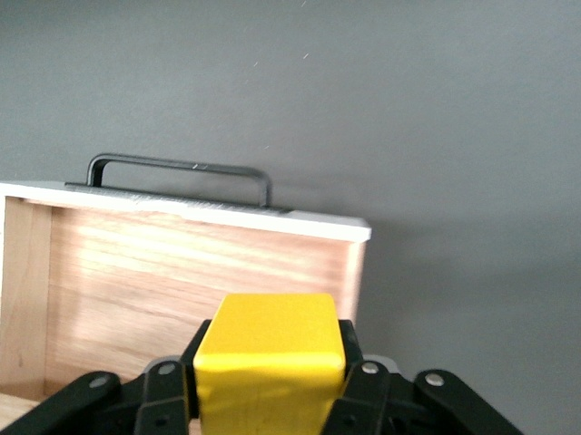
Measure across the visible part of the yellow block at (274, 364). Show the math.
True span ≈ 4.8 cm
Edge pixels: (194, 364), (344, 364)
Span in pixels = 344 − 194 = 150 px
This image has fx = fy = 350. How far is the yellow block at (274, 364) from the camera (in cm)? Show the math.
Depth = focal length × true span ÷ span in pixels = 350 × 4.8 ÷ 150 = 11.2 cm
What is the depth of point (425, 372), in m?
0.113
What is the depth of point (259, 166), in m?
0.433
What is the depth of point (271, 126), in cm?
42.3
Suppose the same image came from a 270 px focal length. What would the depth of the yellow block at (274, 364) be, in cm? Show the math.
Depth = focal length × true span ÷ span in pixels = 270 × 4.8 ÷ 150 = 8.6 cm
